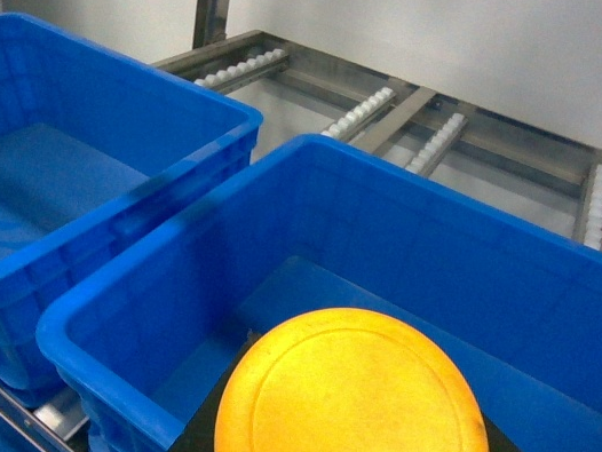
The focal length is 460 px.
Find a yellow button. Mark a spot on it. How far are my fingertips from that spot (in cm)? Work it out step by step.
Where the fingertips would meet: at (326, 353), depth ≈ 10.1 cm
Yellow button: at (350, 415), depth ≈ 6.4 cm
Forward = object depth - fingertip depth = 6.4 - 10.1 = -3.7 cm
Right of the fingertips ≈ 0.0 cm
Down from the fingertips ≈ 0.1 cm
Distance = √(forward² + right² + down²) = √((-3.7)² + 0.0² + 0.1²) = 3.7 cm
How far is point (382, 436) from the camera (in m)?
0.063
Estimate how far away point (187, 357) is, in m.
0.427
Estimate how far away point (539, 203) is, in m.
0.964
